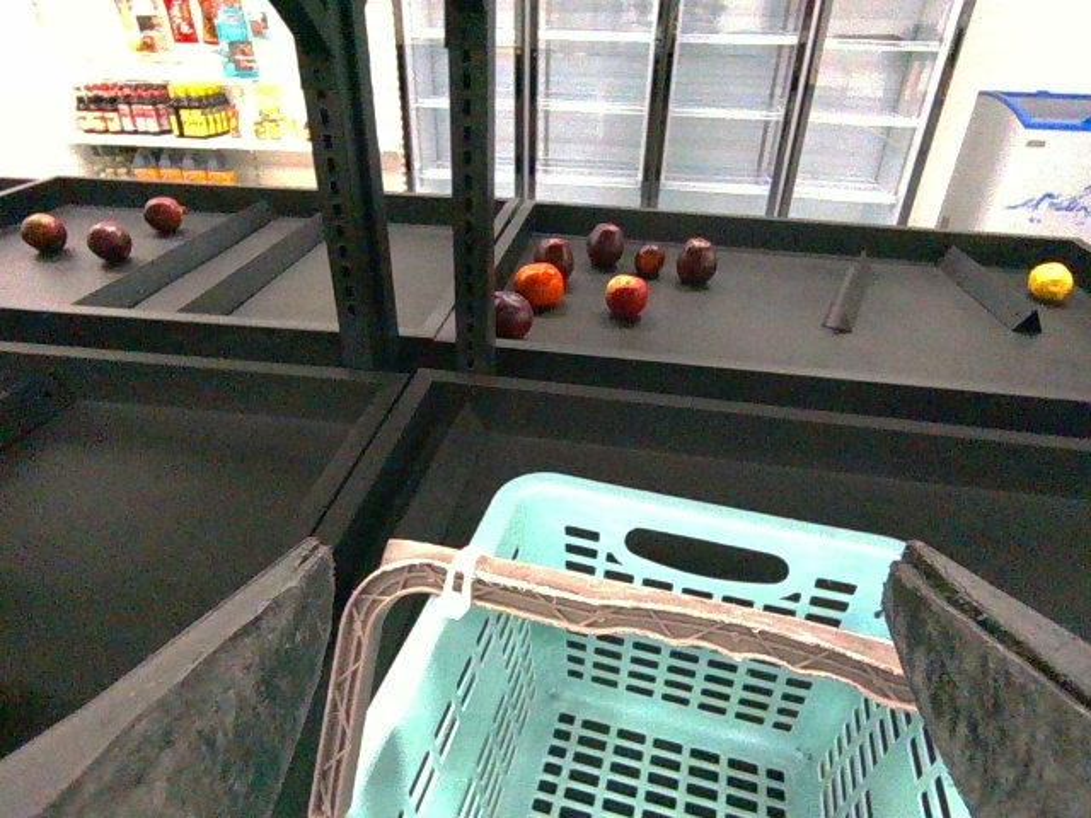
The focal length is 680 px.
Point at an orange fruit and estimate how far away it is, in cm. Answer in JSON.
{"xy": [541, 283], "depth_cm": 118.2}
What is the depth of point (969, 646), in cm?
8.1
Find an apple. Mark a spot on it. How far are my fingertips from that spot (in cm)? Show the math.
Where the fingertips would meet: at (604, 561), depth ≈ 10.2 cm
Apple: at (629, 299), depth ≈ 122.1 cm
Ahead = object depth - fingertip depth = 122.1 - 10.2 = 111.9 cm
Right of the fingertips ≈ 14.3 cm
Down from the fingertips ≈ -23.5 cm
Distance = √(ahead² + right² + down²) = √(111.9² + 14.3² + (-23.5)²) = 115.2 cm
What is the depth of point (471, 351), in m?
0.848
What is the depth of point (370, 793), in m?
0.301
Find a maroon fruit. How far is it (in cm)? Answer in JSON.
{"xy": [513, 314], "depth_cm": 104.3}
